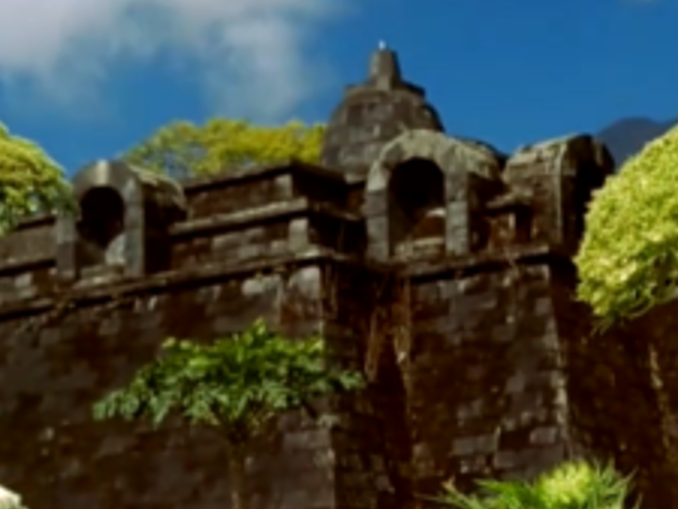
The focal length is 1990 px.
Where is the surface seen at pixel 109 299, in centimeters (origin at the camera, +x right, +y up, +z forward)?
(-211, -42, 1836)

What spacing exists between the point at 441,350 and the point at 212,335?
6.62ft

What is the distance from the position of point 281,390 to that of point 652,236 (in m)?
12.0

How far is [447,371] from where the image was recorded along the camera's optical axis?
56.6 feet

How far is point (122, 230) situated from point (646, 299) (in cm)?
1647

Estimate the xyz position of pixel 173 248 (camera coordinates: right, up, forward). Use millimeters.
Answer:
(-1546, 55, 18587)

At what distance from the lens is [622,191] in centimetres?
298

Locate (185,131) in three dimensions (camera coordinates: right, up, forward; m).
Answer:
(-2.73, 2.19, 35.47)

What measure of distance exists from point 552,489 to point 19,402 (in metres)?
15.8

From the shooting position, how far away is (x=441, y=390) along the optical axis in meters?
17.3

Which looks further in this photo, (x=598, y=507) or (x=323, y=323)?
(x=323, y=323)

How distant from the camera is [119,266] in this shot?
738 inches

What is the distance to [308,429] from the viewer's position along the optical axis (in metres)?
16.6

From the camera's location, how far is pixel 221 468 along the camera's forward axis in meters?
17.2

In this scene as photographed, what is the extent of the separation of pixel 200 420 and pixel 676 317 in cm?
528

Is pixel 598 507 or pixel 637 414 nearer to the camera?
pixel 598 507

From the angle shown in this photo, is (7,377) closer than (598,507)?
No

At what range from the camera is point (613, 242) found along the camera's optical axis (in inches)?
115

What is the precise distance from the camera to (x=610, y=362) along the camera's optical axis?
17536 millimetres

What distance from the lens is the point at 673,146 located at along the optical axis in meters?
2.99

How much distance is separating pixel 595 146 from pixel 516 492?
15061mm
